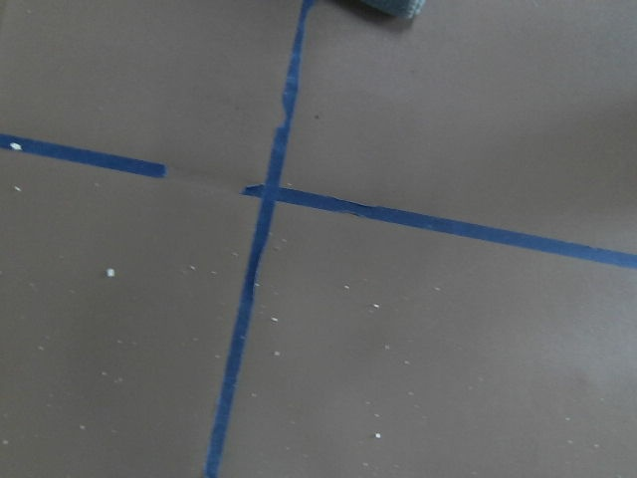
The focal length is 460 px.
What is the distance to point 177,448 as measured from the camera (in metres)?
0.314

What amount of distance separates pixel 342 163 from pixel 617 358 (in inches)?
9.42

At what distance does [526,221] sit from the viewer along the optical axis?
32.3cm

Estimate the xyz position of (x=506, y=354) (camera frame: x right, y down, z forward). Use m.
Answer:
(0.131, 0.082, 0.323)

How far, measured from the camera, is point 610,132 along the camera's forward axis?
325mm

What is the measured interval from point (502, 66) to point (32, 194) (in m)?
0.333

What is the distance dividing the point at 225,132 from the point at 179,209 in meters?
0.061

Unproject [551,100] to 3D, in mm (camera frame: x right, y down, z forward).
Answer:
(163, -97, 323)

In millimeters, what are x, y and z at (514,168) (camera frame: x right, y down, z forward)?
(136, -48, 322)

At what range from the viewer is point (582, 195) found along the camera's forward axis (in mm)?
325

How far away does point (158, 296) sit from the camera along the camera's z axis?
1.026ft

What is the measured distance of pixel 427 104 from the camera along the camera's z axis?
0.319 m

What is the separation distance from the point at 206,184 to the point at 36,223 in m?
0.117

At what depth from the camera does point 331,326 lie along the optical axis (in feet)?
1.042

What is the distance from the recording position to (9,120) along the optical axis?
307mm

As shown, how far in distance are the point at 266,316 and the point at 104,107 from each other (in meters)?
0.179

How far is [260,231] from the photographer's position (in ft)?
1.034

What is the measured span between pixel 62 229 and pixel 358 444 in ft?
0.820
